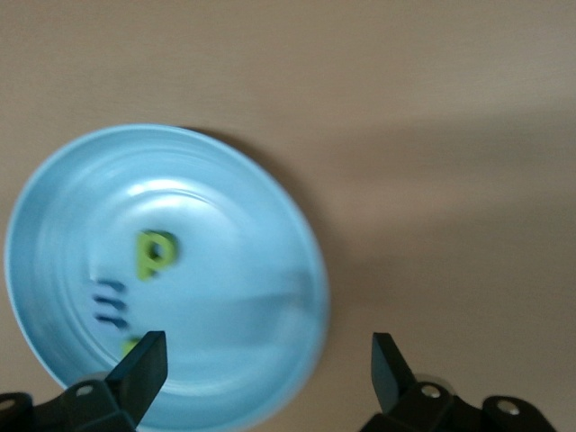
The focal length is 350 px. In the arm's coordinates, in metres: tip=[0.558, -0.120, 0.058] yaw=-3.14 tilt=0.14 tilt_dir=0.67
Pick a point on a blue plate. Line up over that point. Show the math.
Blue plate: at (271, 226)
Going straight down, the gripper lands at: (284, 303)
Error right in the image ≈ -0.006 m
Error up in the image ≈ 0.049 m
Image right, in the arm's axes = (cos(yaw), sin(yaw)) = (cos(-3.14), sin(-3.14)) = (-1.000, -0.002)
Image up, in the arm's axes = (-sin(yaw), cos(yaw)) = (0.002, -1.000)
Move = error right · image right + error up · image up = -0.006 · (-1.000, -0.002) + 0.049 · (0.002, -1.000) = (0.006, -0.049) m
New position = tip + move = (0.558, -0.120) + (0.006, -0.049) = (0.564, -0.169) m
Distance to move = √(0.006² + (-0.049)²) = 0.049 m
Lined up to begin with (within 0.02 m)? 0.049 ≥ 0.02, so no
